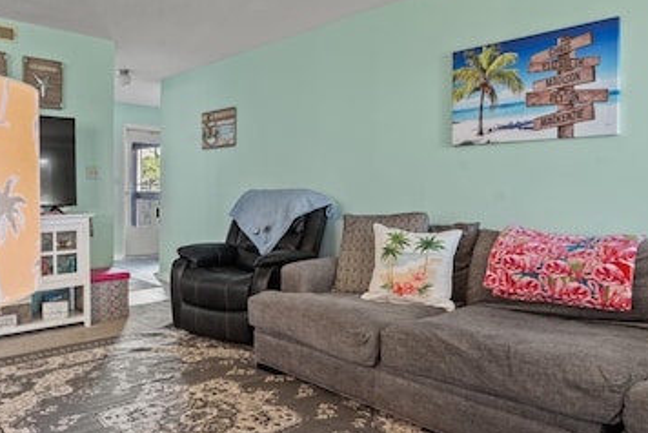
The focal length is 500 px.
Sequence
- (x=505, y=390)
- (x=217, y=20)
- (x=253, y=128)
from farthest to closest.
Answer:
1. (x=253, y=128)
2. (x=217, y=20)
3. (x=505, y=390)

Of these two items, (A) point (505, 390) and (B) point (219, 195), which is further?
(B) point (219, 195)

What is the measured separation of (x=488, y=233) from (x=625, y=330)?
2.58ft

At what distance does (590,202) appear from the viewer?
107 inches

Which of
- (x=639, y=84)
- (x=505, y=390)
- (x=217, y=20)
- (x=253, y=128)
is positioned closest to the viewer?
(x=505, y=390)

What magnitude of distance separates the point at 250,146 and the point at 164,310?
162cm

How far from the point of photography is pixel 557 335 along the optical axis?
6.62ft

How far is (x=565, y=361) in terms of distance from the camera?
5.88 ft

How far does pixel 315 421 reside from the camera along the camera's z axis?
2.23m

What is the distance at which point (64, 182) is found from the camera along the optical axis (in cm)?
364

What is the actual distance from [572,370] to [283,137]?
2955mm

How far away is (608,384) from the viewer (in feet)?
5.58

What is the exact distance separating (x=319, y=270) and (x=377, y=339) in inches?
32.2

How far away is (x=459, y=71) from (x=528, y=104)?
0.46 metres

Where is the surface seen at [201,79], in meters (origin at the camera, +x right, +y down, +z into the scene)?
(-1.28, -1.42, 4.95)

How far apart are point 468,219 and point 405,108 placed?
2.78 ft

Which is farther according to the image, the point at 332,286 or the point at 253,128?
the point at 253,128

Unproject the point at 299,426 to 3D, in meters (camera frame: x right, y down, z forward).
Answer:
(-0.12, 0.89, 2.16)

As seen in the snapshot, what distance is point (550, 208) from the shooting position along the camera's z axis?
2828 mm

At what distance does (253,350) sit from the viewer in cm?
299

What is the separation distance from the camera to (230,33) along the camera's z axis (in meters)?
3.95

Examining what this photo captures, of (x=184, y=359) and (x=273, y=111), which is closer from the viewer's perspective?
(x=184, y=359)

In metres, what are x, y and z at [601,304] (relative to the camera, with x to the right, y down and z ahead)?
(1.13, 0.36, 2.25)
